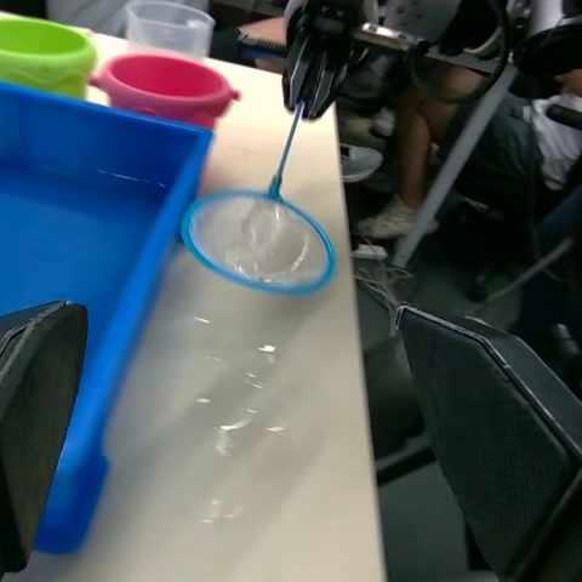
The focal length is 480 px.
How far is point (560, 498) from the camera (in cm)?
5.6
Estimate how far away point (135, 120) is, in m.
0.371
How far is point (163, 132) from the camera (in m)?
0.369
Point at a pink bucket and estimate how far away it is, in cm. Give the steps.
Position in the image: (186, 84)
Edges: (100, 71), (231, 101)
Size in the image = √((231 − 100)² + (101 − 71)²) = 134 px
Actual size ≈ 11.9 cm
Distance = focal length × actual size / size in the image = 480 × 11.9 / 134 = 42.6 cm
